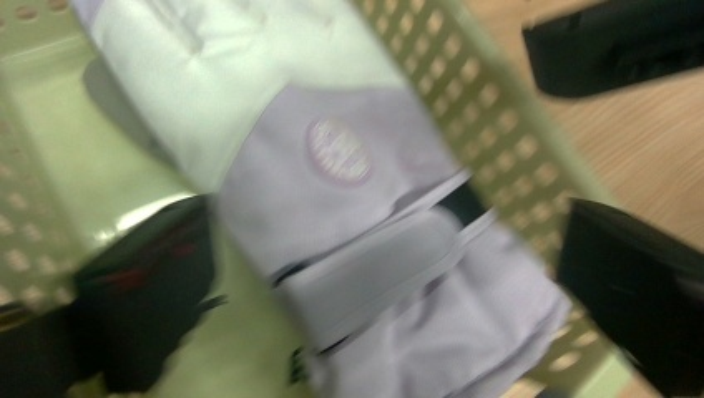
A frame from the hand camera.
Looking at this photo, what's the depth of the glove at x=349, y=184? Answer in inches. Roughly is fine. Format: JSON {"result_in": 5}
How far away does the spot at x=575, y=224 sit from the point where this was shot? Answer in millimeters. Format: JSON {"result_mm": 79}
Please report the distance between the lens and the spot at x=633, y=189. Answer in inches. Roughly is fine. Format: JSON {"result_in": 10}
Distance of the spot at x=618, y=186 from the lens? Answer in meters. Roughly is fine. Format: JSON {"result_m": 0.25}
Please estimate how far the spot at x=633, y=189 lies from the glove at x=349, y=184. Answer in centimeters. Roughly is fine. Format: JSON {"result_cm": 24}
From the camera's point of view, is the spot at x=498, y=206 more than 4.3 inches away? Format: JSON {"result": true}
